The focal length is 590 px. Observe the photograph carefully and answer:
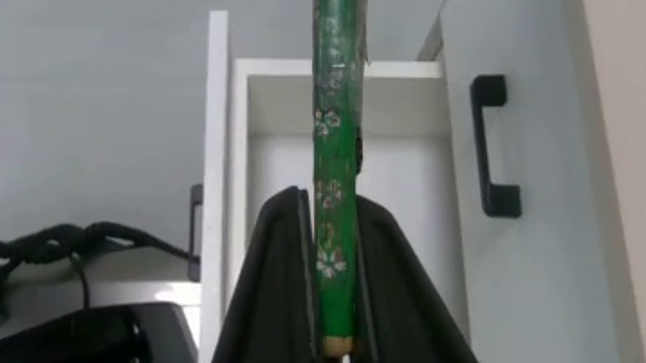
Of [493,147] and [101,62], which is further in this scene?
[101,62]

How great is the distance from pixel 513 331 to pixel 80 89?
1010 millimetres

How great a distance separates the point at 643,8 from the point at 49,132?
1.053 m

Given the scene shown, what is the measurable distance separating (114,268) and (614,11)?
0.711 meters

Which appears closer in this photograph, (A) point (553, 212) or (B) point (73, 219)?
(A) point (553, 212)

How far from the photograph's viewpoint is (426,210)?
0.682 meters

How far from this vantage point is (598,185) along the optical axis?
0.909ft

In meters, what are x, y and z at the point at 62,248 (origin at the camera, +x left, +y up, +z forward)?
(0.370, -0.094, 0.809)

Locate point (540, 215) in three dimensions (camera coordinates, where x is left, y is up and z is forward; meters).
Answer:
(-0.121, -0.020, 0.340)

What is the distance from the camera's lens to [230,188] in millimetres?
553

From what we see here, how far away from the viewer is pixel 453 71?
508mm

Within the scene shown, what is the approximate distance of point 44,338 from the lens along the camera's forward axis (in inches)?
30.68

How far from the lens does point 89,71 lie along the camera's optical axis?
3.775 ft

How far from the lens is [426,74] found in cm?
58.3

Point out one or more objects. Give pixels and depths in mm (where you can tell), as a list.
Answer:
- white pulled-out drawer [246,103]: 595 mm
- chopsticks [334,85]

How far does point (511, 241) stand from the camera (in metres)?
0.378

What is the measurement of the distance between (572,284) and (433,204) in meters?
0.376

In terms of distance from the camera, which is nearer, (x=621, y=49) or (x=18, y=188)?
(x=621, y=49)
